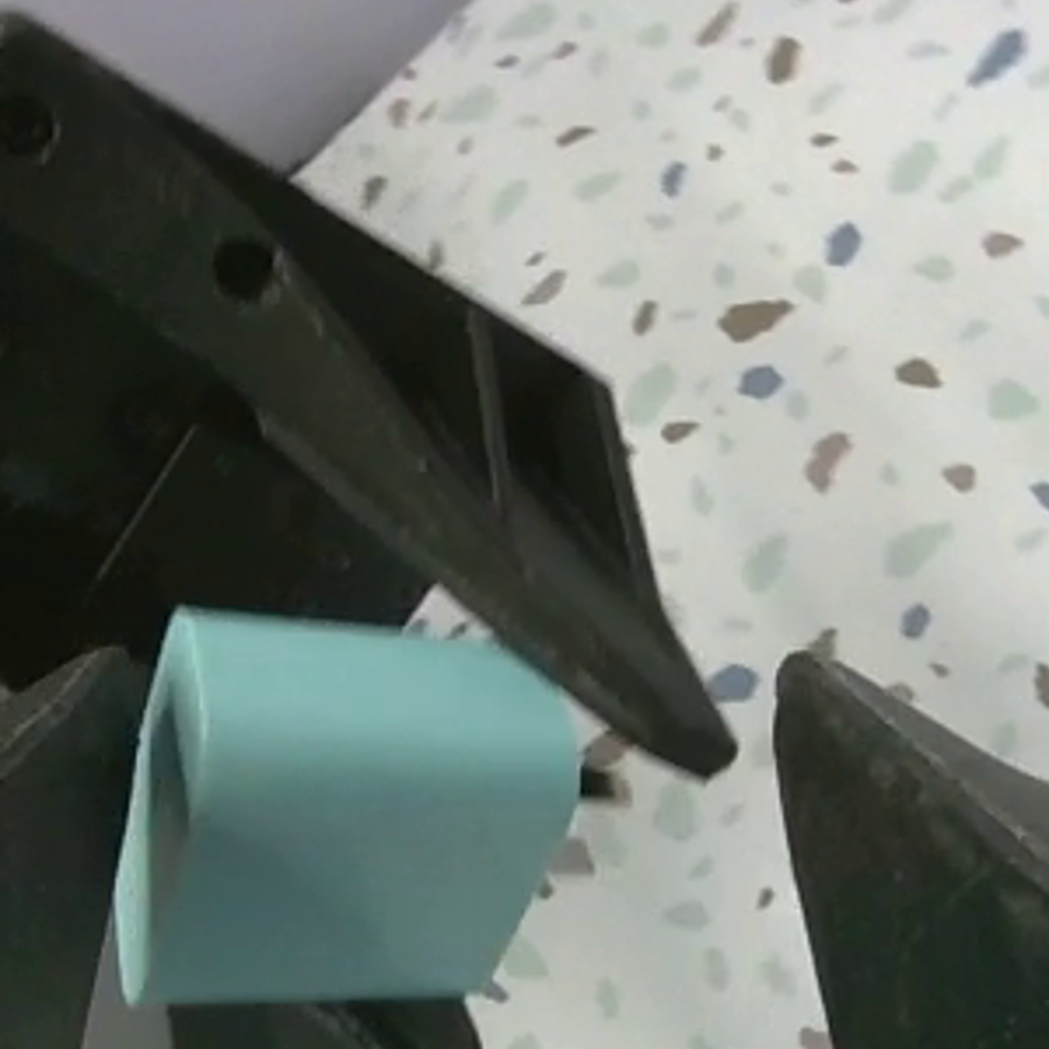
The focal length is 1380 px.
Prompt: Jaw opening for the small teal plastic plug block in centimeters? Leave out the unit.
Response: 4.5

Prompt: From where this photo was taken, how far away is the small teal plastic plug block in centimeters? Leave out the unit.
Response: 13.7

